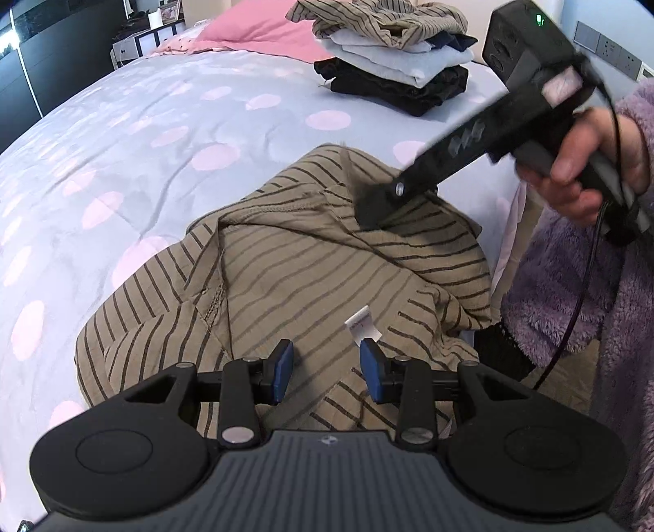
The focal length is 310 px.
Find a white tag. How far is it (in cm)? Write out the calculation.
Position in the image: (363, 323)
Opposite edges: (350, 333), (373, 322)
Size in the image = sqrt((373 - 350)**2 + (333 - 322)**2) = 25 px
Physical size ~ 1.5 cm
Distance = focal length * physical size / size in the image = 310 * 1.5 / 25 = 18.6 cm
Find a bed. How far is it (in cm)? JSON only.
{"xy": [143, 135], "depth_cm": 44.8}
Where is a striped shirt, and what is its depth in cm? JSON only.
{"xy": [294, 269], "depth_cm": 19.9}
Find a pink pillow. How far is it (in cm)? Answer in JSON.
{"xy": [266, 29], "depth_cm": 74.2}
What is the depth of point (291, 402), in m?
0.16
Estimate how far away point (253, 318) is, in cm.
18.1
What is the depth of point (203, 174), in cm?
35.3
